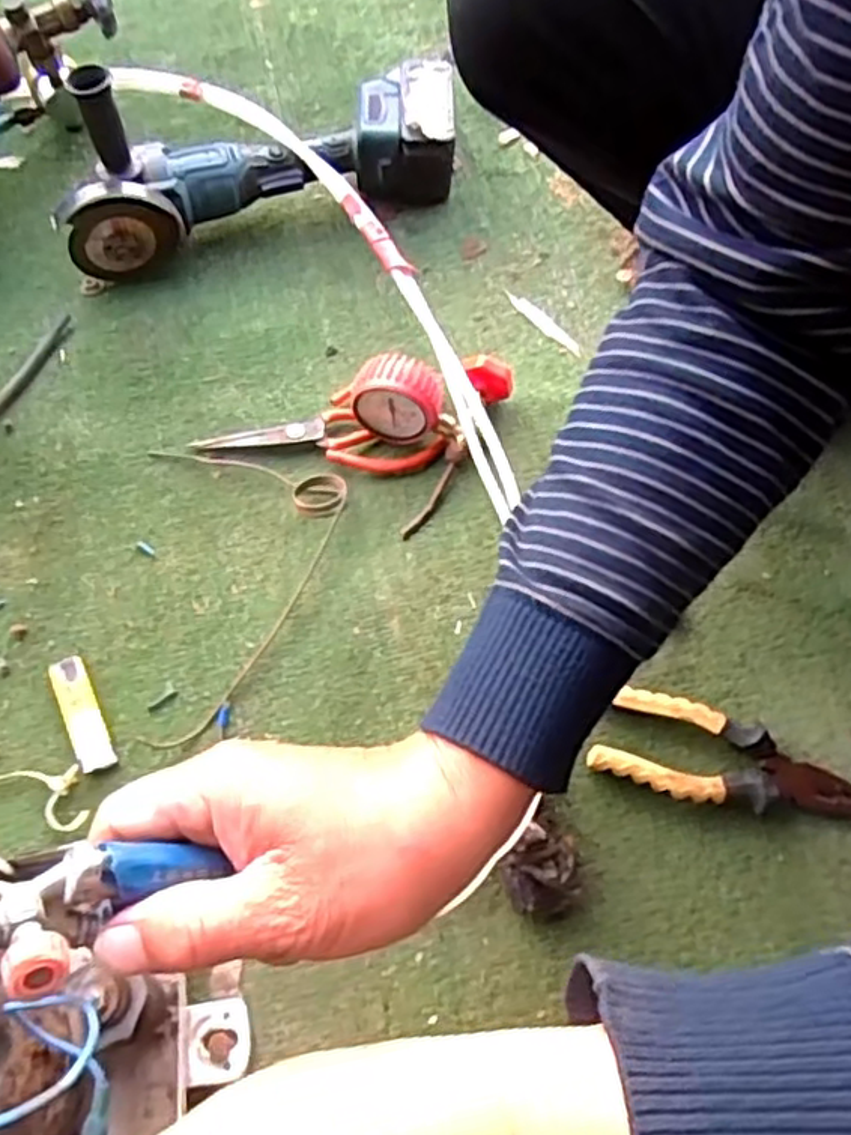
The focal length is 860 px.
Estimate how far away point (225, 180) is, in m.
0.704
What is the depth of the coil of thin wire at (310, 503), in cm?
62.3
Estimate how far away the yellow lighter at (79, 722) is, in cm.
59.5
